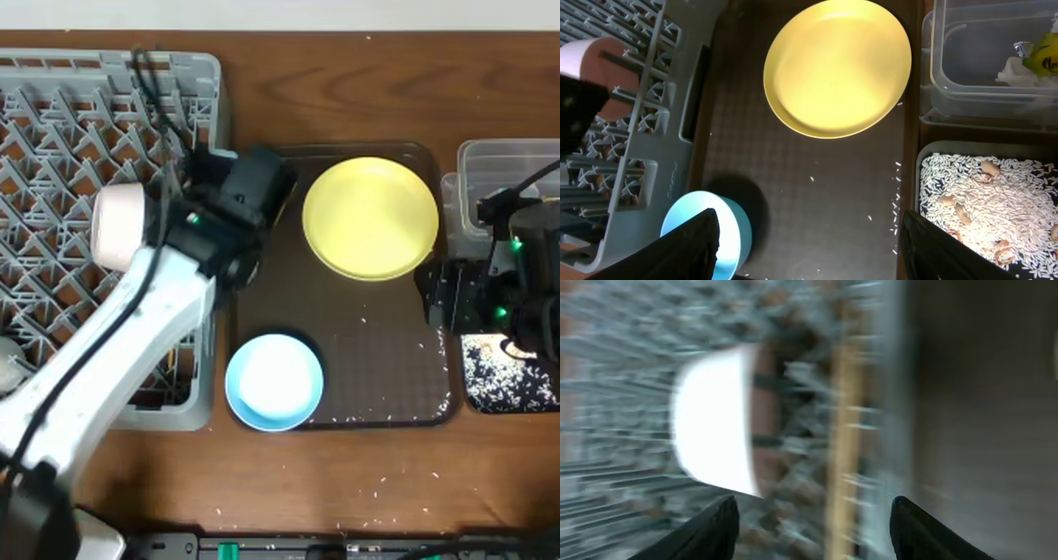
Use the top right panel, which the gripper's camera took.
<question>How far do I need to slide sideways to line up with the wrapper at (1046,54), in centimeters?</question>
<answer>Right 20.5 centimeters</answer>
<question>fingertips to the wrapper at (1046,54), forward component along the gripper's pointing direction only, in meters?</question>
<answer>0.156 meters</answer>
